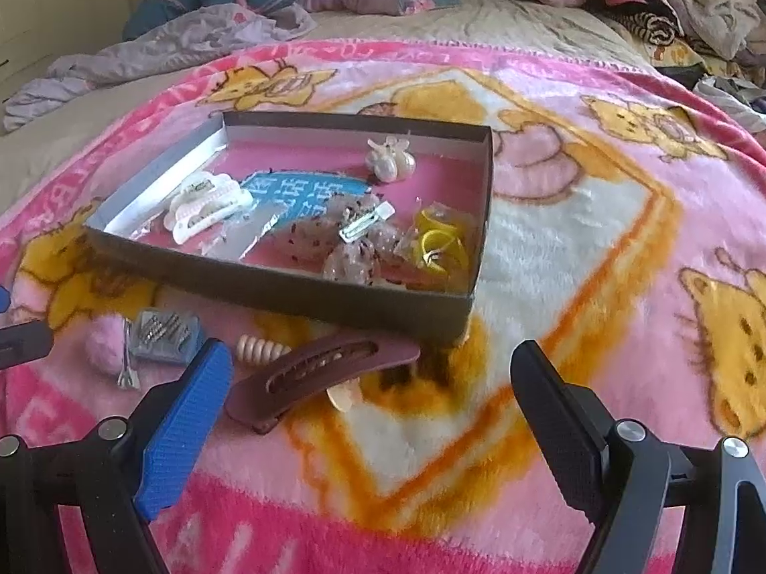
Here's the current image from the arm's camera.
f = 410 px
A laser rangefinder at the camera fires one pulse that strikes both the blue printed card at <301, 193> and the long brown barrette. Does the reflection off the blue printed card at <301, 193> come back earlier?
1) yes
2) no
2)
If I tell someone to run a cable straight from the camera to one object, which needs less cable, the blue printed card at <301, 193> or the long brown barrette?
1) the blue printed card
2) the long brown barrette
2)
